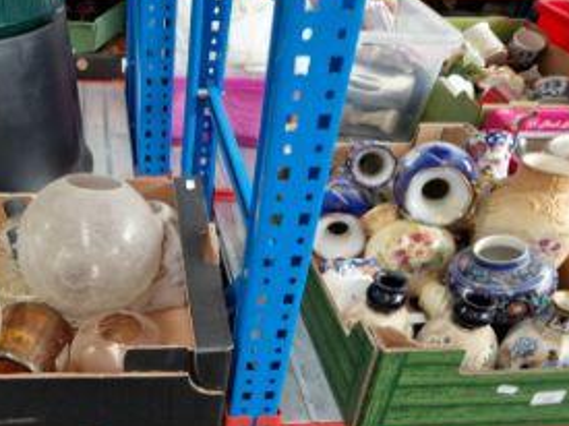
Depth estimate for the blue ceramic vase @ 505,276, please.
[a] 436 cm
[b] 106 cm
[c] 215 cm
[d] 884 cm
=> b
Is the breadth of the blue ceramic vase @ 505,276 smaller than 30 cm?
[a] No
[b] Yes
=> b
